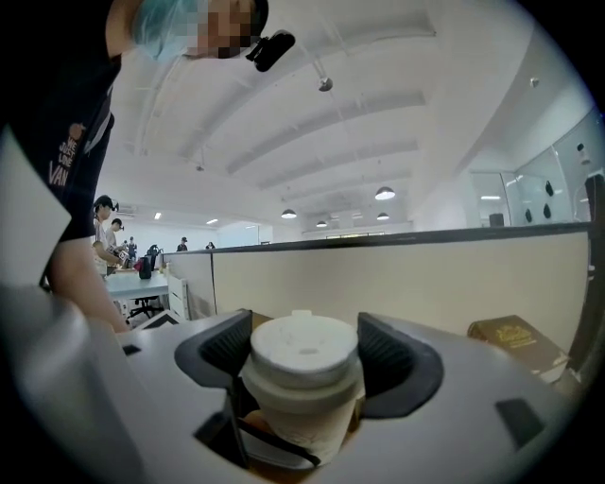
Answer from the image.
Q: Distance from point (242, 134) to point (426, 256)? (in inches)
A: ~151.5in
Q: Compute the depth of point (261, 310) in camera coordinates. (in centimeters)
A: It's roughly 52.9cm from the lens.
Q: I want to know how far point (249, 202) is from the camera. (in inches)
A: That's 197.7in.
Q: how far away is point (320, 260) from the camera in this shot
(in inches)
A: The depth is 16.5in.
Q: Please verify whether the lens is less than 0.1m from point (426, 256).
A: No
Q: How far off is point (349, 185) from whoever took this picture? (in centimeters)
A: 457.8cm from the camera.
